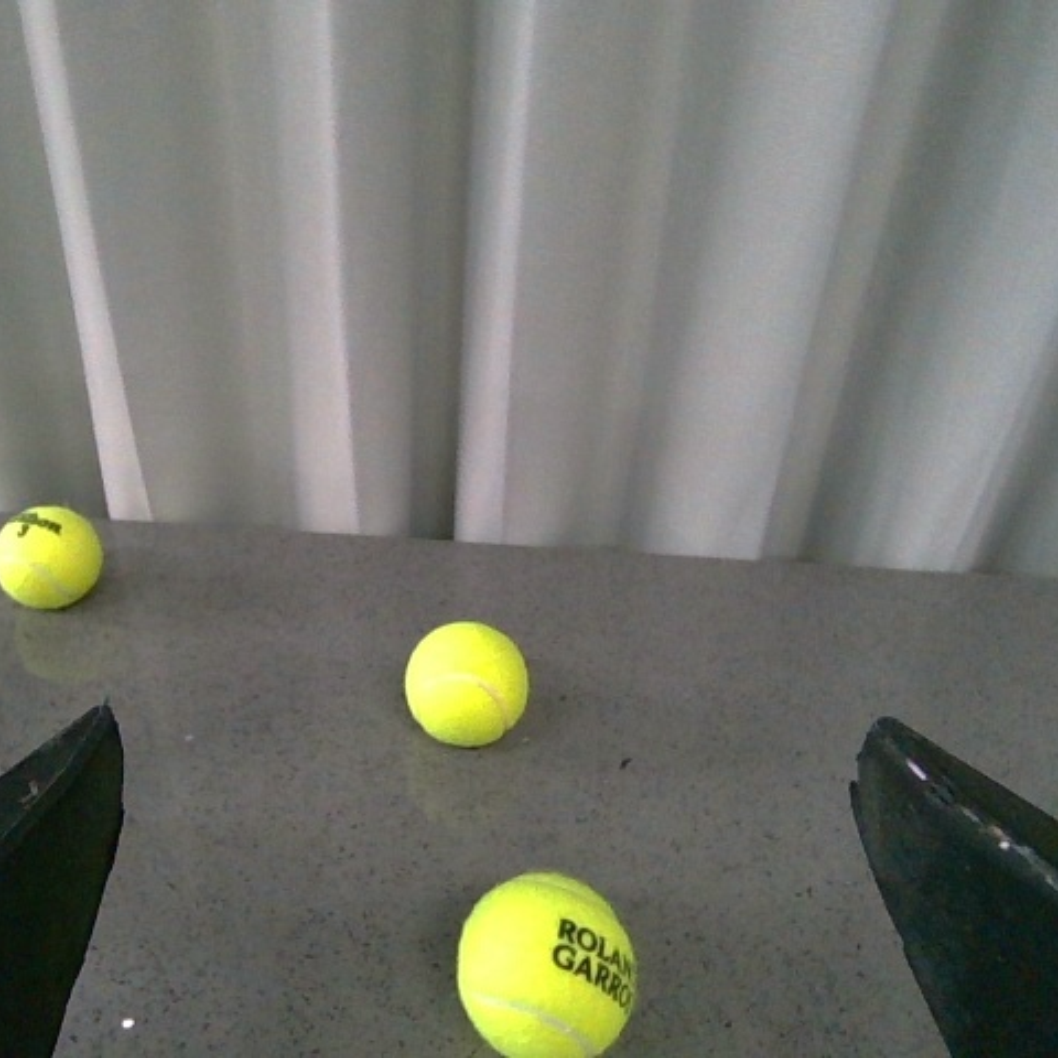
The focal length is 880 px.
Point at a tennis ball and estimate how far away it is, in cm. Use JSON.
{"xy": [545, 968], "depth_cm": 30.4}
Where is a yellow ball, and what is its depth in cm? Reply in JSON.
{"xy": [45, 556], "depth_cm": 57.1}
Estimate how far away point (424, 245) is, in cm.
60.1
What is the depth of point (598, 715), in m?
0.514
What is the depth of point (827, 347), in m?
0.600
